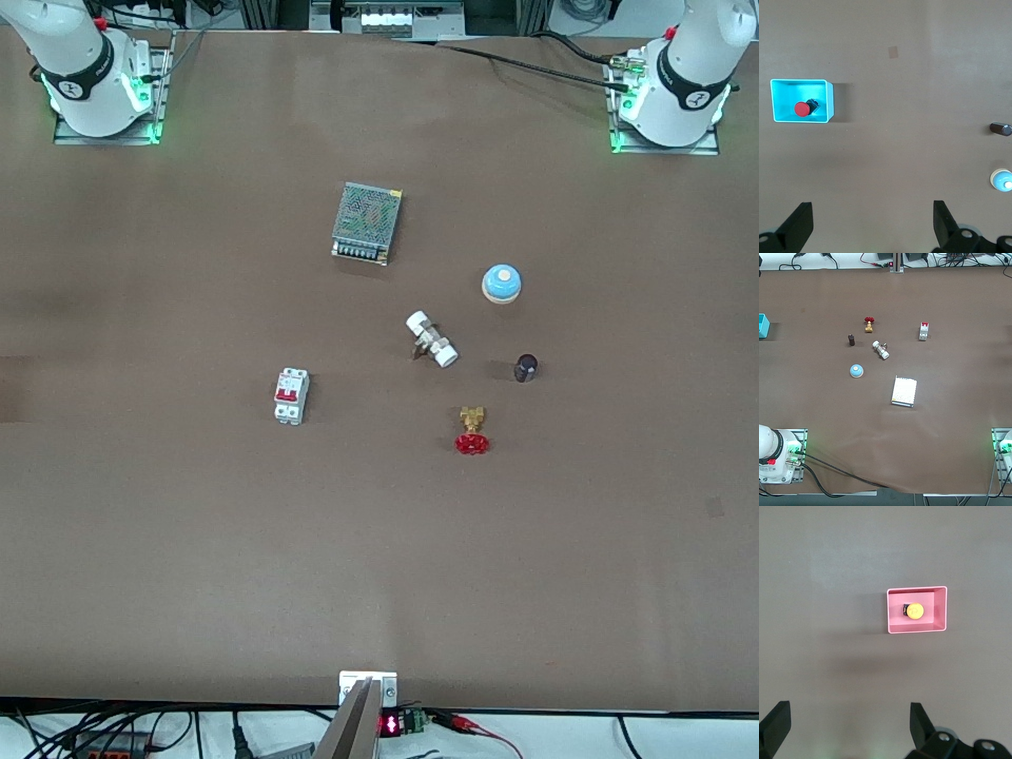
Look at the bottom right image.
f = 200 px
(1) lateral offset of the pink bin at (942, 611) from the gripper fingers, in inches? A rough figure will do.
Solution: 8 to the right
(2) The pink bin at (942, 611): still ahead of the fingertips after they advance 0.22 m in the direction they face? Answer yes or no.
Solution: yes
